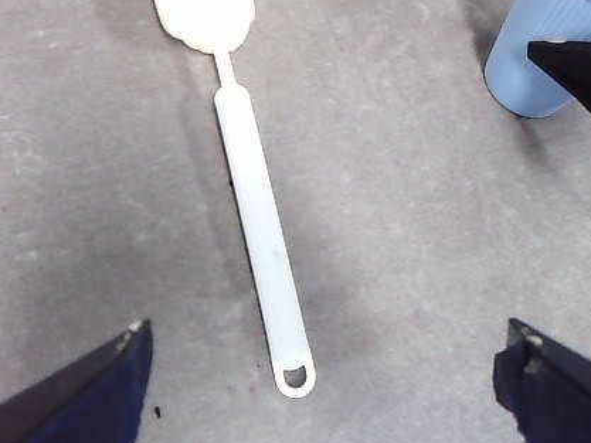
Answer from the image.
closest between the spot at (94, 296) and the spot at (510, 170):
the spot at (94, 296)
true distance the spot at (189, 299) to the spot at (459, 248):
0.153 m
depth to the spot at (323, 382):
0.316 m
est. distance the spot at (510, 170) to the spot at (247, 297):
0.183 m
closer to camera (the spot at (211, 78) vs the spot at (247, 297)):
the spot at (247, 297)
the spot at (459, 248) distance to camera:
0.361 m
the spot at (189, 299) depth from viewpoint:
0.321 m
